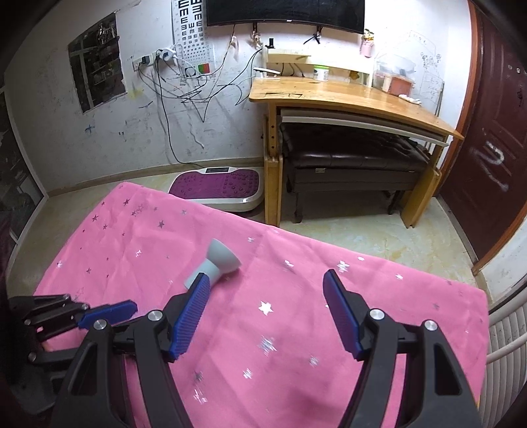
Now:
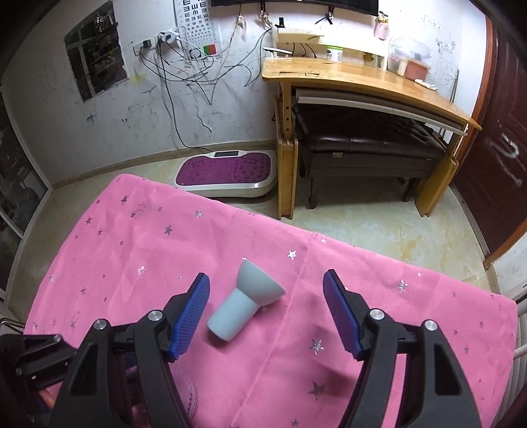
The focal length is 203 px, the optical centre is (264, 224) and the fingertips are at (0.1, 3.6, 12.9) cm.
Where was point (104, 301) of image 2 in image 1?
[106, 277]
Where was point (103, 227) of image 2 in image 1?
[107, 223]
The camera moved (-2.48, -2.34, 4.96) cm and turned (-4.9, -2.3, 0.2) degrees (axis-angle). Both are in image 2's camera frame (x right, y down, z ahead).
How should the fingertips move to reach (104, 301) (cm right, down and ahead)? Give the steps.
In image 1: (106, 277)
Lens distortion: too large to triangulate
Depth by eye: about 12.6 cm
Right of the camera: about -14.0 cm
Down from the camera: about 6.7 cm
From the fingertips = (right, down, depth) - fingertips = (-14.0, 6.7, 12.6) - (0.1, 3.6, 12.9) = (-14.1, 3.1, -0.3) cm
Between the fingers? no
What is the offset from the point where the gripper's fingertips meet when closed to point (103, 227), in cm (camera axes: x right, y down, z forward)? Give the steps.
In image 1: (107, 223)
Lens distortion: large, but it has little effect on this depth
With the camera's turn undone = (107, 223) rotated by (4.9, 2.3, -0.2) degrees = (119, 206)
Parallax in y = 206 - 227 = -21 px
Pixels from centre = 206 - 224 = -18 px
Depth = (focal length * move down - pixels from centre * move ahead) / parallax = (203 * (-2.34) - (-18) * 4.96) / (-21) = (-475.02 - (-89.28)) / (-21) = -385.74 / (-21) = 18.4 cm
Right of the camera: about -19.2 cm
Down from the camera: about 0.4 cm
From the fingertips = (right, down, depth) - fingertips = (-19.2, 0.4, 18.4) - (0.1, 3.6, 12.9) = (-19.3, -3.2, 5.5) cm
Between the fingers? no
